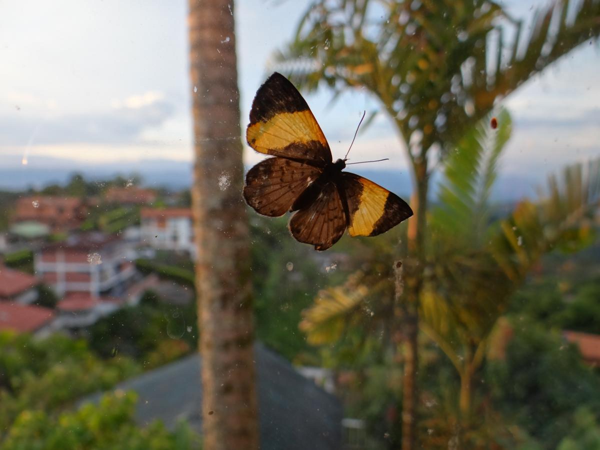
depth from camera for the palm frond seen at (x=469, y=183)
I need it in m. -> Estimated at 4.41 meters.
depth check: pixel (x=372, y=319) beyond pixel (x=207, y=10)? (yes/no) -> Yes.
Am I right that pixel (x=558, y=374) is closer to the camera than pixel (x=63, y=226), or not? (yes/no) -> No.
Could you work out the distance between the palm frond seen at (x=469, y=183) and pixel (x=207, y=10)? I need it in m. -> Just about 2.47 meters.
